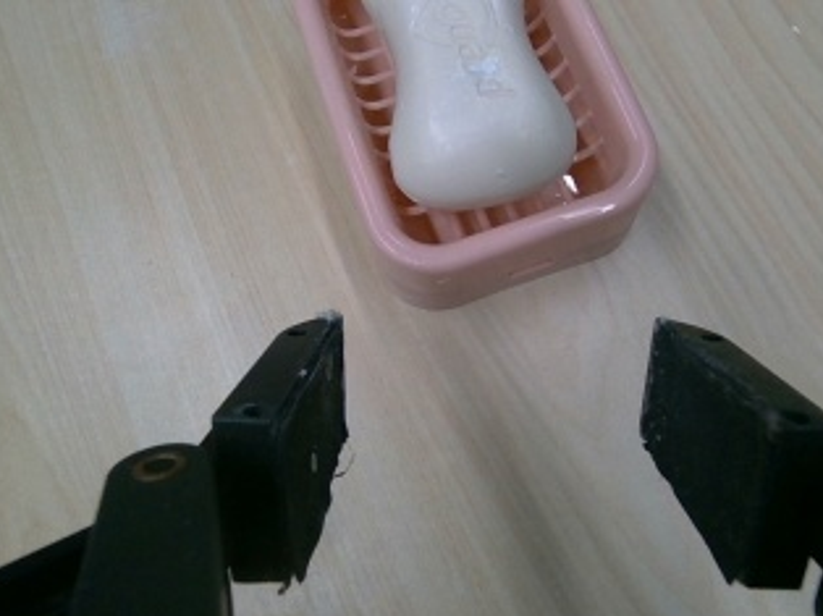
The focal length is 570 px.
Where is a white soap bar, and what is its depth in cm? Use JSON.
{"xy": [483, 124], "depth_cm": 14.6}
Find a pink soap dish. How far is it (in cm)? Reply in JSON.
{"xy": [454, 255], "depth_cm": 15.1}
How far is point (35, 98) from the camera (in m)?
0.211
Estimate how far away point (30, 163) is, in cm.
20.4
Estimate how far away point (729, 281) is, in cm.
18.1
